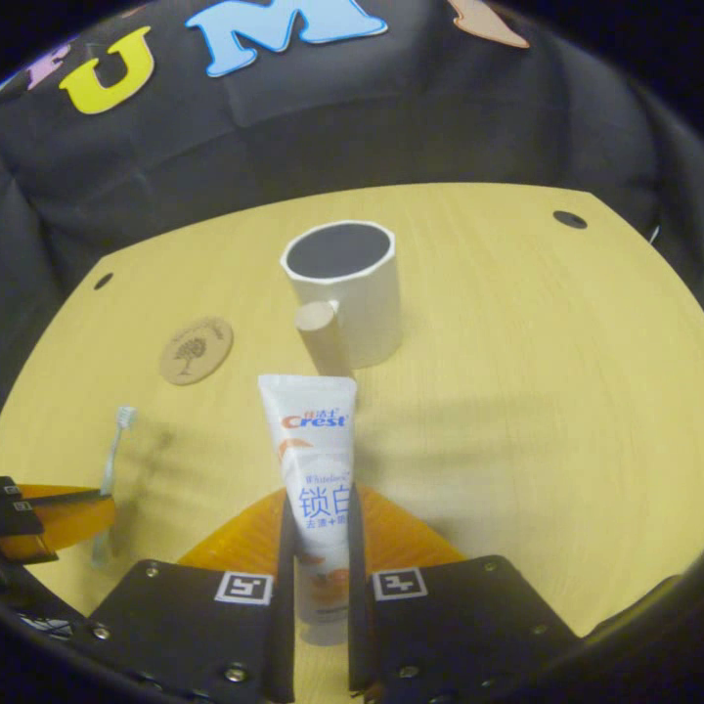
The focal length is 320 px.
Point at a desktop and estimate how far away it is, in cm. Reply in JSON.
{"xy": [552, 391], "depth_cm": 18.8}
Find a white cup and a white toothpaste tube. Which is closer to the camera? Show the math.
White cup: at (349, 288), depth ≈ 17.5 cm
White toothpaste tube: at (314, 460), depth ≈ 12.2 cm
Depths: 12.2 < 17.5
Answer: white toothpaste tube
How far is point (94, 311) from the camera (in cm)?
44.5
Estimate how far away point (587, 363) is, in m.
0.189
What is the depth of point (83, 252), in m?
0.761
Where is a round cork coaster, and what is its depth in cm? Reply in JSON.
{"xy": [196, 349], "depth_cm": 30.5}
